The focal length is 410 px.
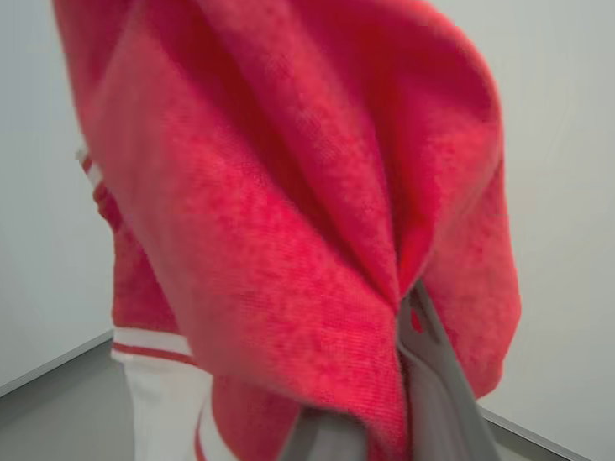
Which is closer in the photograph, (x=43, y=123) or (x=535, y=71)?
(x=535, y=71)

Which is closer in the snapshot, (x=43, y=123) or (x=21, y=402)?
(x=43, y=123)

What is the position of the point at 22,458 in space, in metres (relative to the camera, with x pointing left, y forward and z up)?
(0.409, 0.636, -0.329)

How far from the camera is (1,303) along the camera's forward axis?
615mm

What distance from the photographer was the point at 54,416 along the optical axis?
0.704 metres

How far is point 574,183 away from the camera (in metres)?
0.510

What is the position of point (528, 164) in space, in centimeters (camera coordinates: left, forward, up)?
(-30.5, 53.6, 9.3)

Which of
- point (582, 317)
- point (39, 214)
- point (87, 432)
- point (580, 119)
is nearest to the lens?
point (580, 119)

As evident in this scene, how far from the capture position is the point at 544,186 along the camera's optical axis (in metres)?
0.532

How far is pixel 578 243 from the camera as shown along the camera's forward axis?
1.727 ft

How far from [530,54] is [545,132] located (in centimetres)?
10.2

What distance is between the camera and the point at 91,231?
0.688m

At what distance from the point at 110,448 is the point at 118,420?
0.173 feet

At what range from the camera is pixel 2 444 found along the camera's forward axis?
2.138 feet

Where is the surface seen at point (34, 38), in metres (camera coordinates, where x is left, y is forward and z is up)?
(0.314, 0.531, 0.224)

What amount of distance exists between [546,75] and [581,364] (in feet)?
1.403

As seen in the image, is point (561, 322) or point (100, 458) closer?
point (561, 322)

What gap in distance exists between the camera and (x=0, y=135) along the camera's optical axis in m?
0.541

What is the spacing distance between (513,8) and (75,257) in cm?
70.9

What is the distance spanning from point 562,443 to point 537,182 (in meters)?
0.445

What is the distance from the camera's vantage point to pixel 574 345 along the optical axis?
0.564m

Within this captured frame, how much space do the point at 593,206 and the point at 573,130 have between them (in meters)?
0.105

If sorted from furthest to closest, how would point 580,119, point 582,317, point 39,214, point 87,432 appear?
point 87,432
point 39,214
point 582,317
point 580,119
